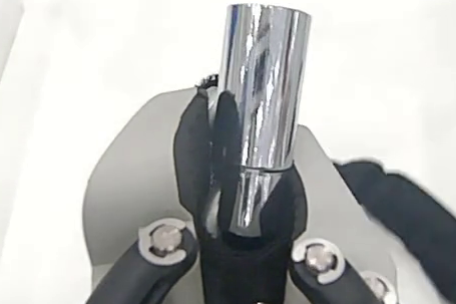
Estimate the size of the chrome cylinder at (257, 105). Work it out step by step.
True size ≈ 5.1 cm
Edges: (241, 233), (270, 6)
Size in the image = √((270 − 241)² + (233 − 6)²) = 229 px
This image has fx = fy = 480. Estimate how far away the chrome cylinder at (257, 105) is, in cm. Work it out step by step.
Distance = focal length × true size ÷ size in the image = 480 × 5.1 ÷ 229 = 10.7 cm
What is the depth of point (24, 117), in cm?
33.0
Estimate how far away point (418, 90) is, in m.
0.34
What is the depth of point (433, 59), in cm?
35.9
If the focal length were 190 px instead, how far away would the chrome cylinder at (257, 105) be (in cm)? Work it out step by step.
Distance = focal length × true size ÷ size in the image = 190 × 5.1 ÷ 229 = 4.2 cm
